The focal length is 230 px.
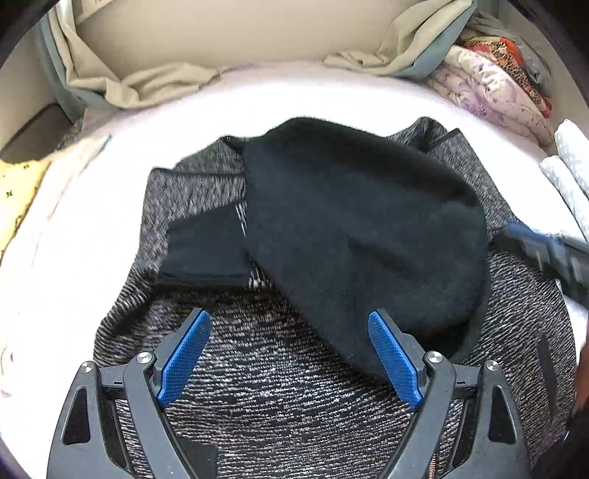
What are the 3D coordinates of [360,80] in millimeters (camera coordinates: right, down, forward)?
(189, -443, 447)

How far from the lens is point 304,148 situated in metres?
0.215

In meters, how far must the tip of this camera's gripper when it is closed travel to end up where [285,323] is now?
0.030

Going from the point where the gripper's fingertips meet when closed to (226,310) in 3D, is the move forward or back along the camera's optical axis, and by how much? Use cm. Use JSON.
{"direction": "forward", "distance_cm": 2.9}

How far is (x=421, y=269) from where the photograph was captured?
0.143 m

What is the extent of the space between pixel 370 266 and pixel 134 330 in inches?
7.57

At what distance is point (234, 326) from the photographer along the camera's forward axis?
15.3 centimetres

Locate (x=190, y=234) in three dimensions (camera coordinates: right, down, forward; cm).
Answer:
(-8.5, -1.3, 18.5)

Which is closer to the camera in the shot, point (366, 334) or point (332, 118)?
point (366, 334)

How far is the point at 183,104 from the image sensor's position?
41.0cm

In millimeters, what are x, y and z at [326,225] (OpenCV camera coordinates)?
(29, -19, 169)

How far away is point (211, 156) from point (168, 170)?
2.36 inches

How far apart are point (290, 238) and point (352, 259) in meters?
0.047

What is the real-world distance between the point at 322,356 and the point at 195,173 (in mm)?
235

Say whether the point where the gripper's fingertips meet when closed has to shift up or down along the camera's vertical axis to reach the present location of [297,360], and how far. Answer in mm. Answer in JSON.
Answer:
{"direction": "down", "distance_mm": 39}

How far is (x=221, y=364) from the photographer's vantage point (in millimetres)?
136

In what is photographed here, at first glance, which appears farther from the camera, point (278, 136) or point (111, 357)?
point (278, 136)

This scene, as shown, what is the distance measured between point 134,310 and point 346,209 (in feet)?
0.630

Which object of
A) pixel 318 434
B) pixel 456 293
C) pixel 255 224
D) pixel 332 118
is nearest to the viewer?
pixel 318 434

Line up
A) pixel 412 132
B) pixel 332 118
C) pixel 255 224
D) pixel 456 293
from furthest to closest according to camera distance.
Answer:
pixel 332 118
pixel 412 132
pixel 255 224
pixel 456 293

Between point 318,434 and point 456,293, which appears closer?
point 318,434

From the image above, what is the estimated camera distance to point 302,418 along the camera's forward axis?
10.9 cm

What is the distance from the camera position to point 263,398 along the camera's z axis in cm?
11.9

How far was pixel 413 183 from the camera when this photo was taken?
18.0 centimetres

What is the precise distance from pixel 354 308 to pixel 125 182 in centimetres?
36.6

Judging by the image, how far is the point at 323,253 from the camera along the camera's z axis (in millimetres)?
157

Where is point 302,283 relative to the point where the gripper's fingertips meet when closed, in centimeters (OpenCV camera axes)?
(1.0, -1.3, 1.7)
